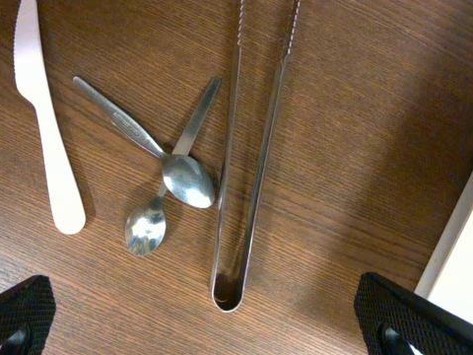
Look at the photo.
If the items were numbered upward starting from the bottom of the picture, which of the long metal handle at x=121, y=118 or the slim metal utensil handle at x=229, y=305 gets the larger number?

The long metal handle.

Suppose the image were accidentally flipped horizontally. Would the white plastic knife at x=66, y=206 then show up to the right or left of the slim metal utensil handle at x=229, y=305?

Right.

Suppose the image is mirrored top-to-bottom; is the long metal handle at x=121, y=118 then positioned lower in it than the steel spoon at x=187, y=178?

Yes.

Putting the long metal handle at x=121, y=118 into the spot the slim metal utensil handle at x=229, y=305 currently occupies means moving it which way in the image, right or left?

Right.

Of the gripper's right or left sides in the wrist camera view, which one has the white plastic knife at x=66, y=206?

Left.

